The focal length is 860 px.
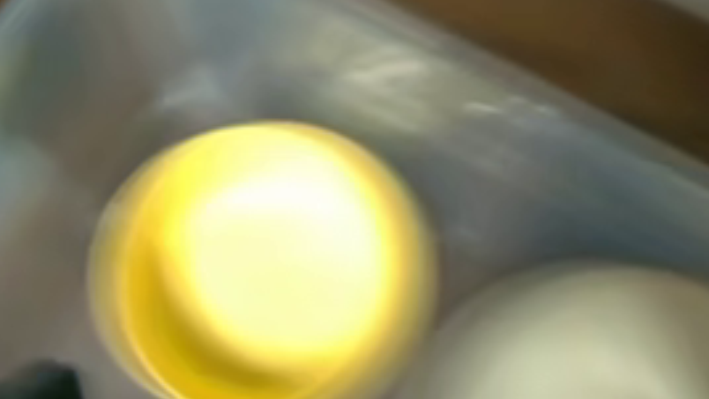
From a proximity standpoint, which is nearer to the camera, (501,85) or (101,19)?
(101,19)

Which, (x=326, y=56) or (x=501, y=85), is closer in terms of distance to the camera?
(x=326, y=56)

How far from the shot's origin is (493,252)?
1.334 ft

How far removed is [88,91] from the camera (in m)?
0.418

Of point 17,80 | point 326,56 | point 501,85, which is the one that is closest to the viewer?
point 17,80

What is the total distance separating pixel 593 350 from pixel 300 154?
0.456 ft

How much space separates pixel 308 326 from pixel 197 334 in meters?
0.045

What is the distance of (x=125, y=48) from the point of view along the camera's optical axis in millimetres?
382

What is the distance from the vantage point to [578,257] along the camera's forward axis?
0.408 meters

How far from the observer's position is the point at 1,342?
15.15 inches

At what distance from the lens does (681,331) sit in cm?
30.5

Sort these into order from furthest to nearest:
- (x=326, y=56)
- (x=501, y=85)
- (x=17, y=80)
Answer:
(x=501, y=85) > (x=326, y=56) > (x=17, y=80)

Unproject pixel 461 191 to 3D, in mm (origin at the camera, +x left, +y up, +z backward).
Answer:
(-52, 4, -415)

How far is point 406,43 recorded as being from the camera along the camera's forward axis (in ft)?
1.441

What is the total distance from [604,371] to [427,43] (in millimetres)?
200

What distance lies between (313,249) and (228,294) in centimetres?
3.9

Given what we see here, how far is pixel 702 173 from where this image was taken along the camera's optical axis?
1.403ft

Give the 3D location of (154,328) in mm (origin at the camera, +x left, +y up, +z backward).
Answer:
(77, -50, -345)

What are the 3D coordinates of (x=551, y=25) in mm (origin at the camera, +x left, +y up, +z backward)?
(-105, 93, -446)

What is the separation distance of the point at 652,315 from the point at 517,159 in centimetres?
13.2

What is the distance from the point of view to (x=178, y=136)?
0.414 meters

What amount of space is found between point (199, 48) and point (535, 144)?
16.9cm
